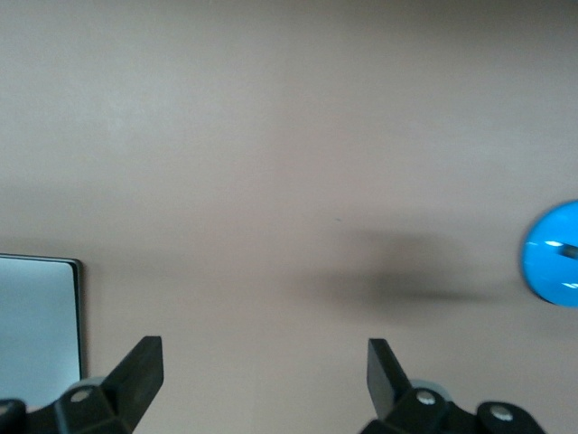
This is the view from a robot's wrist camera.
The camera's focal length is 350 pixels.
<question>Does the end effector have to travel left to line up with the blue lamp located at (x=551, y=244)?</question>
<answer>no</answer>
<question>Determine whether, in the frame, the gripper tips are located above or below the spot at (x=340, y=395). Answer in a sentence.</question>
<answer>The gripper tips appear above the spot at (x=340, y=395) in the frame.</answer>
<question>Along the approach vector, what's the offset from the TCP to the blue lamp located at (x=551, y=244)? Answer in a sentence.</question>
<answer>In the pointing direction, the distance still to close between the jaws and the blue lamp located at (x=551, y=244) is 26.9 cm.</answer>
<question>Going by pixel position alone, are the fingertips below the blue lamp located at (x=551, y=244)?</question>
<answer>Yes.</answer>
